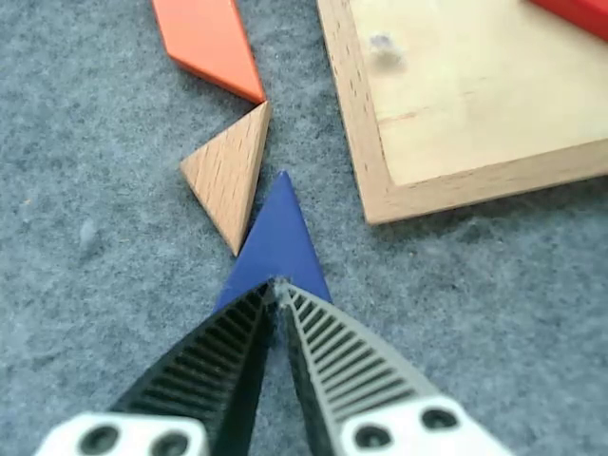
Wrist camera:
camera range to point x=432, y=387 (cm): 8.3
nearer item, point x=331, y=321 vs the dark blue triangle near x=276, y=237: point x=331, y=321
point x=263, y=297 depth (cm): 11.7
point x=472, y=30 distance to camera (cm): 13.1
measured depth of point x=253, y=44 (cm): 14.2
point x=154, y=143 → point x=101, y=276 length (cm): 4.8
point x=154, y=143 distance from lens (cm): 14.4
